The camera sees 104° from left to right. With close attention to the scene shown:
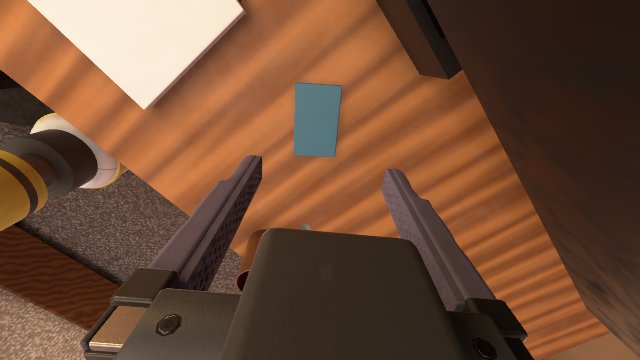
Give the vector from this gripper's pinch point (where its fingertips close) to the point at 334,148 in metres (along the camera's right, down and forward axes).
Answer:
(0.017, -0.037, 0.159)

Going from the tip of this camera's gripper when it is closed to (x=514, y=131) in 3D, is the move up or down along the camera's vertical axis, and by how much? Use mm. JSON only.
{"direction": "up", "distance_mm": 27}

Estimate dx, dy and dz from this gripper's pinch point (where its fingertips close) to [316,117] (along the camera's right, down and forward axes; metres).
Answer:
(-0.007, -0.072, 0.141)

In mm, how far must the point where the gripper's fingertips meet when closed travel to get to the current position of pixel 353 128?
168

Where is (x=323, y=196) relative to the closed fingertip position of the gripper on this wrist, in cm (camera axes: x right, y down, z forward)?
(0.3, 2.8, 19.4)

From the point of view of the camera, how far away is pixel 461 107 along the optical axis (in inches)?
12.26

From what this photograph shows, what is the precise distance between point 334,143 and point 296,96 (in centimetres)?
7.4

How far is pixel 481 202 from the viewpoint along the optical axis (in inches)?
14.70

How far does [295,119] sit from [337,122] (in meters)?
0.05

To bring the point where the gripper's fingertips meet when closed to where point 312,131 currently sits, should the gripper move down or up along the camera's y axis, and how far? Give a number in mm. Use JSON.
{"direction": "up", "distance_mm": 57}

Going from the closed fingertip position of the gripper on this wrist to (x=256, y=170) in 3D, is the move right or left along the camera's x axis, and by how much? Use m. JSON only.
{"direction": "left", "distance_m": 0.040}

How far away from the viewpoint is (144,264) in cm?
138.9

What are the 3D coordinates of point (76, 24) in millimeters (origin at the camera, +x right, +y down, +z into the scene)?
(-242, -155, 251)

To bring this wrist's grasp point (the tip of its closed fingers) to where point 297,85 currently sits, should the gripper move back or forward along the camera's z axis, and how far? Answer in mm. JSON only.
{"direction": "forward", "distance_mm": 124}

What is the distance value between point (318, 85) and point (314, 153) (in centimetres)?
8.4

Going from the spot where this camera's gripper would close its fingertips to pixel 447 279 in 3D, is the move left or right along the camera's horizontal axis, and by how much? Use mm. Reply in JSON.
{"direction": "right", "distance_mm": 41}

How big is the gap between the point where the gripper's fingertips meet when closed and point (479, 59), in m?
0.11

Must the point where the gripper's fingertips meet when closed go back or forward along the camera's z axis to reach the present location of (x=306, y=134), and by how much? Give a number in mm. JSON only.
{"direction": "forward", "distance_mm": 150}

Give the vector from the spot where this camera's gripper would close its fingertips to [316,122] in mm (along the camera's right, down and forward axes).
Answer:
(-7, -67, 144)

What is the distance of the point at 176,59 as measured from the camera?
26.7cm
